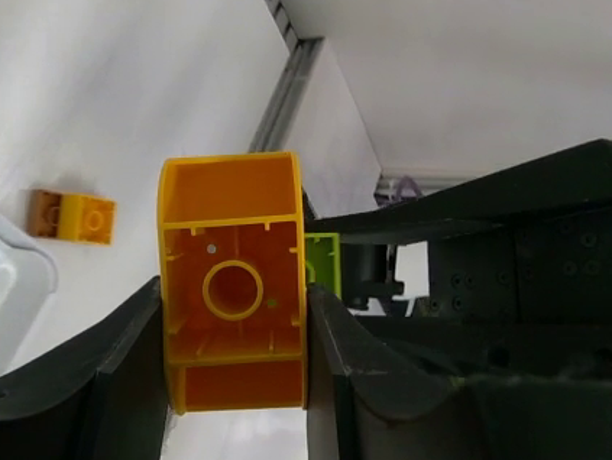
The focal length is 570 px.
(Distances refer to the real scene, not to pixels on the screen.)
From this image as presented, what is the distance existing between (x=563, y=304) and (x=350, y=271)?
0.323m

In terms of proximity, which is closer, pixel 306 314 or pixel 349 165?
pixel 306 314

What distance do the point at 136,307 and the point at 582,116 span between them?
72.2 centimetres

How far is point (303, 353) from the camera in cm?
13.1

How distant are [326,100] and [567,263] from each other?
1.814 feet

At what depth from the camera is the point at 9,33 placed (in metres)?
0.337

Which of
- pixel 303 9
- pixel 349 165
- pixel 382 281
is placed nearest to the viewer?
pixel 382 281

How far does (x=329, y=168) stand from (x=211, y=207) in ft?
2.055

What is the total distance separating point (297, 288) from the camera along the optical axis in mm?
134

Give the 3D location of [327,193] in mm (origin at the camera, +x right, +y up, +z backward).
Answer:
(27, 48, -753)

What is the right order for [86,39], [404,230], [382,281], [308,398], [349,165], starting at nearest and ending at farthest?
[308,398]
[404,230]
[86,39]
[382,281]
[349,165]

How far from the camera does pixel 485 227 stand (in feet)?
0.758

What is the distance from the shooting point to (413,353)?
0.710ft

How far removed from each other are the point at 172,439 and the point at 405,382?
463mm

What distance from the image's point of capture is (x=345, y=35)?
70.7cm

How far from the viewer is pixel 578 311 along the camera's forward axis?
20.7 cm

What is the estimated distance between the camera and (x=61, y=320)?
1.267 ft

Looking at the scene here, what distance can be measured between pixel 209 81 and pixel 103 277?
0.214 metres

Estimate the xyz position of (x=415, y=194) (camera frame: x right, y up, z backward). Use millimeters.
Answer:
(170, 56, -908)

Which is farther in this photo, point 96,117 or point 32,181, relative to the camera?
point 96,117

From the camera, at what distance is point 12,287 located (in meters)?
0.343

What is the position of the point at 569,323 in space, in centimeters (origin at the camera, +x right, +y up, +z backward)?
(9.3, -3.3, -21.0)

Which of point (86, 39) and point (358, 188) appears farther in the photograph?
point (358, 188)
